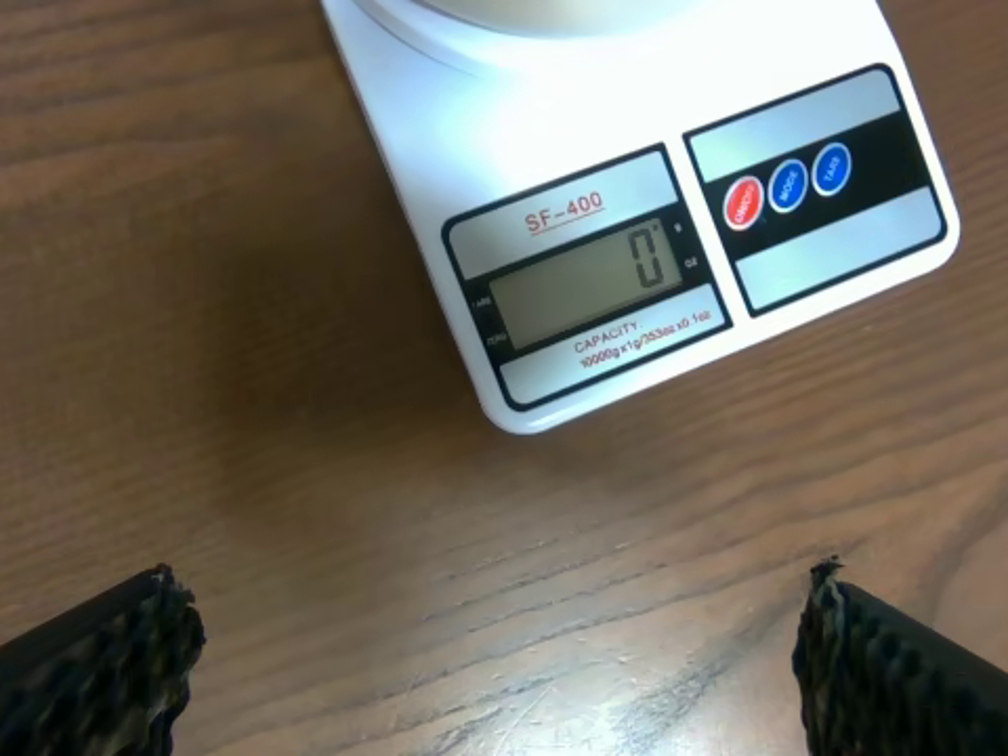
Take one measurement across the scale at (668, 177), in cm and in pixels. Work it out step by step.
Actual size ≈ 15.1 cm
Edge pixels: (411, 224), (891, 34)
Size in pixels = √((891 − 411)² + (224 − 34)²) = 516 px
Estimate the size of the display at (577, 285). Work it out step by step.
Actual size ≈ 5.1 cm
Edge pixels: (502, 315), (670, 249)
Size in pixels = √((670 − 502)² + (315 − 249)²) = 180 px
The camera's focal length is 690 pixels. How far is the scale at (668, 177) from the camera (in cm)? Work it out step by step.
Distance = focal length × actual size ÷ size in pixels = 690 × 15.1 ÷ 516 = 20.2 cm
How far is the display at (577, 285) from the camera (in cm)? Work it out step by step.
Distance = focal length × actual size ÷ size in pixels = 690 × 5.1 ÷ 180 = 19.5 cm
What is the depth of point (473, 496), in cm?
19.6
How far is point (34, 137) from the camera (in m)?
0.20
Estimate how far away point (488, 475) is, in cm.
19.7
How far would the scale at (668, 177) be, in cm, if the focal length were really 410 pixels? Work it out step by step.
Distance = focal length × actual size ÷ size in pixels = 410 × 15.1 ÷ 516 = 12.0 cm
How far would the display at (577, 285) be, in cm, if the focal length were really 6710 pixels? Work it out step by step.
Distance = focal length × actual size ÷ size in pixels = 6710 × 5.1 ÷ 180 = 190.1 cm
